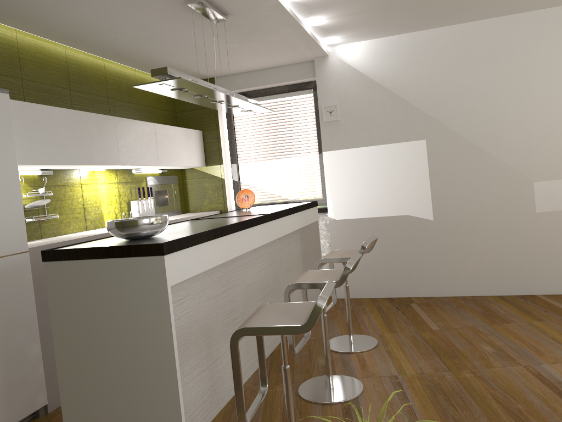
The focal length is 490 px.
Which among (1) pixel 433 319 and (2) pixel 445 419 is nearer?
(2) pixel 445 419

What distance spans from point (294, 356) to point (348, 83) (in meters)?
2.96

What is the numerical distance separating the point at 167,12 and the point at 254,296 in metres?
2.20

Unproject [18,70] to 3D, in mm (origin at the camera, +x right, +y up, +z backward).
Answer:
(-2003, 1070, -3713)

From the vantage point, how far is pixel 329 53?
526cm

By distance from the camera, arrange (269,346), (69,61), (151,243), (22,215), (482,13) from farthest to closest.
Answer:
(482,13) → (69,61) → (269,346) → (22,215) → (151,243)

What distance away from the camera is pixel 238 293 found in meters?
3.36

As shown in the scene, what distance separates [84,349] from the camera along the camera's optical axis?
2.28m

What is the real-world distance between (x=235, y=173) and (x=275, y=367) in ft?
9.62

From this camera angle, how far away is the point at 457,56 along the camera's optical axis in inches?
192

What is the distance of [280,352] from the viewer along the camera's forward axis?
3.89 metres

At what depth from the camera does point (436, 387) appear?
301cm

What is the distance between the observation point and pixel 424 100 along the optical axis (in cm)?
501

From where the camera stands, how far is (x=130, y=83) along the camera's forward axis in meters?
5.11

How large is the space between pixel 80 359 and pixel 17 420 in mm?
1064

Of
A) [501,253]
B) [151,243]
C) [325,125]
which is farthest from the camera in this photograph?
[325,125]

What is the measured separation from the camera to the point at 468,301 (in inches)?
190

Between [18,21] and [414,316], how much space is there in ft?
13.2

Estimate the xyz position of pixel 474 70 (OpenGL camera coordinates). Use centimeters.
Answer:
(193, 140, -484)

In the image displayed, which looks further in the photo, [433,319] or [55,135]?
[433,319]

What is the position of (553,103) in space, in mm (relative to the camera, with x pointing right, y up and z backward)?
(2610, 1028, -4662)

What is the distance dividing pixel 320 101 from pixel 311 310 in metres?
3.51

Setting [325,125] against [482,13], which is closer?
[482,13]
